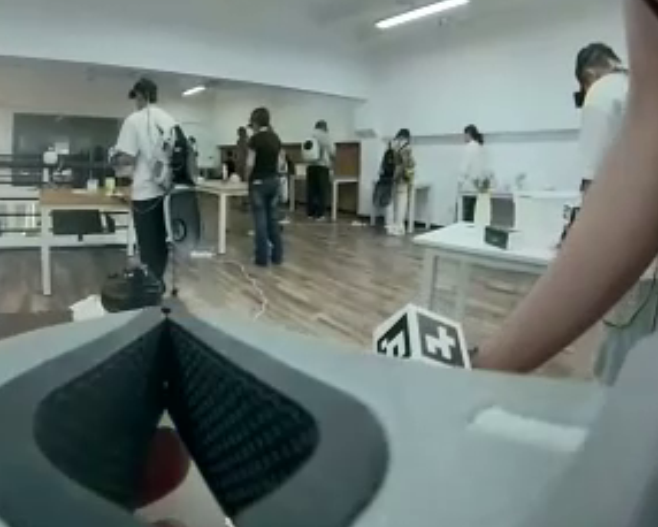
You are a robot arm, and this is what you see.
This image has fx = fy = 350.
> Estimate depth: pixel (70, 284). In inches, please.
93.5 inches.
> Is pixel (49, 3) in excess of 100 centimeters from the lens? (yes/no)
Yes.
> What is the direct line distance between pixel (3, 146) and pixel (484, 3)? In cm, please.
754.8 centimeters.
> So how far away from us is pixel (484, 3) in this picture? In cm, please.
426.0 centimeters.
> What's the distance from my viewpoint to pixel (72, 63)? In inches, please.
97.6 inches.
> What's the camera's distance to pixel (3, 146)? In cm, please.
345.6 centimeters.
